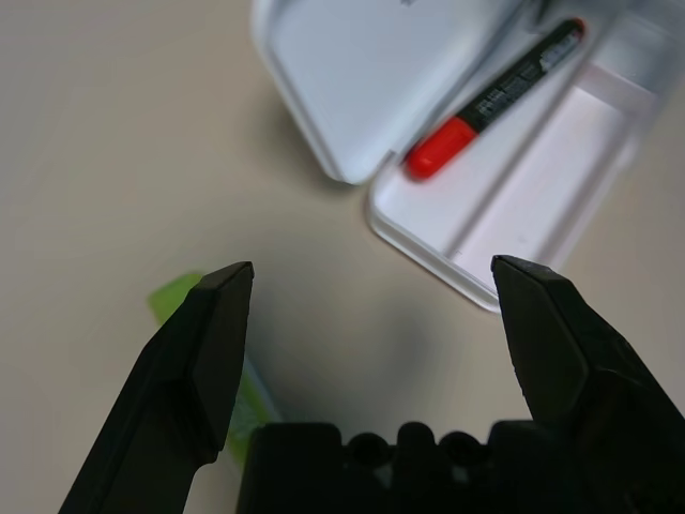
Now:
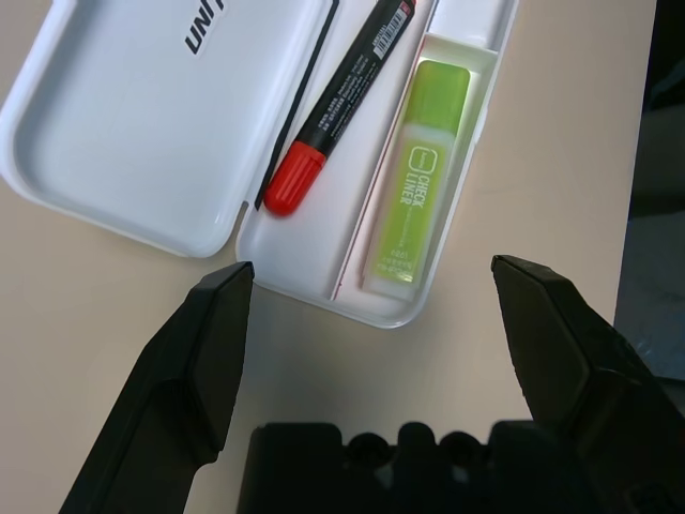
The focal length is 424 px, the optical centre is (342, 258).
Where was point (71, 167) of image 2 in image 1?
[291, 49]
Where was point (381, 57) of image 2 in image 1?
[544, 68]
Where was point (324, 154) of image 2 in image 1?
[476, 133]
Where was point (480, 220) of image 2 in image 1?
[603, 237]
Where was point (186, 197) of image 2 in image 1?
[353, 124]
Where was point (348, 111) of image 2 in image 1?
[504, 104]
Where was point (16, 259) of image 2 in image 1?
[167, 143]
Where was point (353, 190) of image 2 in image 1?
[489, 175]
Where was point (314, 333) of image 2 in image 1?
[419, 291]
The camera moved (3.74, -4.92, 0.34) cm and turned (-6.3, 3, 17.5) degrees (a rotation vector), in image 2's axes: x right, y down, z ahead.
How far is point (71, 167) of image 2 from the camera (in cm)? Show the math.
Same point in image 1: (291, 49)
Lens distortion: small
Corrected for the turn = (291, 49) rotated by (6.3, -3, -17.5) degrees = (192, 16)
Parallax in y = 16 − 167 = -151 px
Pixels from centre = 16 − 258 = -242 px
Depth = (focal length × move down − pixels from centre × move ahead) / parallax = (424 × (-4.92) − (-242) × 0.34) / (-151) = (-2086.08 − (-82.28)) / (-151) = -2003.8 / (-151) = 13.3 cm
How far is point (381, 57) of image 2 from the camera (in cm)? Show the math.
Same point in image 1: (544, 68)
Lens distortion: small
Corrected for the turn = (544, 68) rotated by (6.3, -3, -17.5) degrees = (454, -38)
Parallax in y = -38 − 57 = -95 px
Pixels from centre = -38 − 258 = -296 px
Depth = (focal length × move down − pixels from centre × move ahead) / parallax = (424 × (-4.92) − (-296) × 0.34) / (-95) = (-2086.08 − (-100.64)) / (-95) = -1985.44 / (-95) = 20.9 cm
